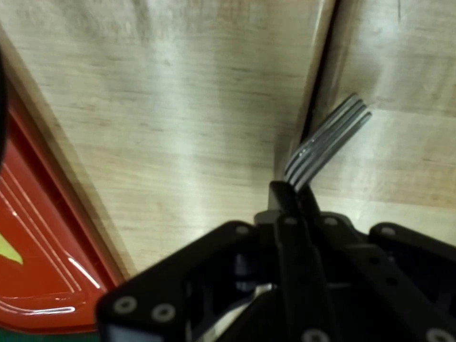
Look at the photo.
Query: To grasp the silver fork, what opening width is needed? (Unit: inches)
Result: approximately 0.5 inches
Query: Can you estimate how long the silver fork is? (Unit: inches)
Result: approximately 1.9 inches
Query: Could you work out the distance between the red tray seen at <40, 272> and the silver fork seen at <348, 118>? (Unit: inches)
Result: approximately 8.1 inches
